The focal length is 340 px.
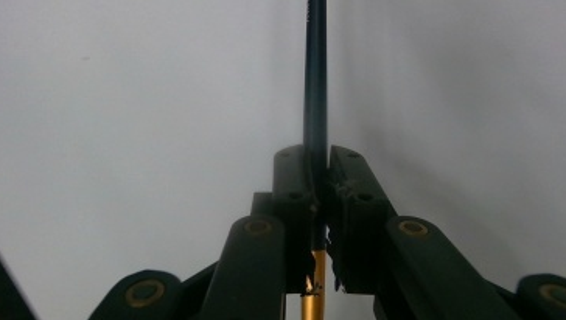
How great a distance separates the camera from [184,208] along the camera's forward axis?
0.158m

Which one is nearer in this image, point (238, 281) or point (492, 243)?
point (238, 281)

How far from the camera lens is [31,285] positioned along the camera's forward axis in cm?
18.0

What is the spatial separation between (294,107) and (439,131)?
59 millimetres

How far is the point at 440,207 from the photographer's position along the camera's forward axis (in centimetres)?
13.3

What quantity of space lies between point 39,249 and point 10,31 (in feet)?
0.382

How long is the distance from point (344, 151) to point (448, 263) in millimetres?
43

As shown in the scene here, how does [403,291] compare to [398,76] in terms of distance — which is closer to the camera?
[403,291]

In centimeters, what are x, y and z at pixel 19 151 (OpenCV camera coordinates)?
(-14.1, -0.5, 17.9)

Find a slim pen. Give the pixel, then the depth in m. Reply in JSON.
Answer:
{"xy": [314, 67], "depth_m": 0.088}

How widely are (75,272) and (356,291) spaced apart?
0.522 ft

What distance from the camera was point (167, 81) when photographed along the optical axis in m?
0.158

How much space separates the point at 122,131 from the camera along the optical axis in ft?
0.539

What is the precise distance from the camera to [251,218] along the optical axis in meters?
0.076

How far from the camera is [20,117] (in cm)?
17.8

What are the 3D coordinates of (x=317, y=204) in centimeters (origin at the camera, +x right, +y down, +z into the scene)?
(0.9, 1.2, 8.8)

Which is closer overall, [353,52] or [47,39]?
[353,52]

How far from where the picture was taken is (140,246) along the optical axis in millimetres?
164
